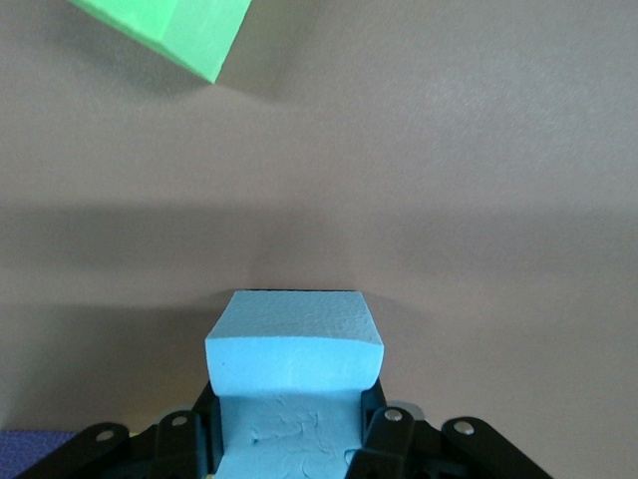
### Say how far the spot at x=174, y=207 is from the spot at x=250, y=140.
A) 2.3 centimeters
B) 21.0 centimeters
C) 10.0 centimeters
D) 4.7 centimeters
D

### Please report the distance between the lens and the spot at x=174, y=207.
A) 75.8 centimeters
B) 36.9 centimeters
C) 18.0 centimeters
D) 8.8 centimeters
C

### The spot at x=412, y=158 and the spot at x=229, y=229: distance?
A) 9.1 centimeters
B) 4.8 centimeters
A

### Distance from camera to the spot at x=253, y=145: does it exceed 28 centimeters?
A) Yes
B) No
B

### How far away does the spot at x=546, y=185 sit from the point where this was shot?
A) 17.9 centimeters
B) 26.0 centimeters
A

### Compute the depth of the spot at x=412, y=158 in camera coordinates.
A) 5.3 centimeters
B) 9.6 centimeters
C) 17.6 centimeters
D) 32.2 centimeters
C

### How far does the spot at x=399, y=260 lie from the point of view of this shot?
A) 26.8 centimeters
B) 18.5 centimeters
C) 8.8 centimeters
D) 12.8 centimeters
B

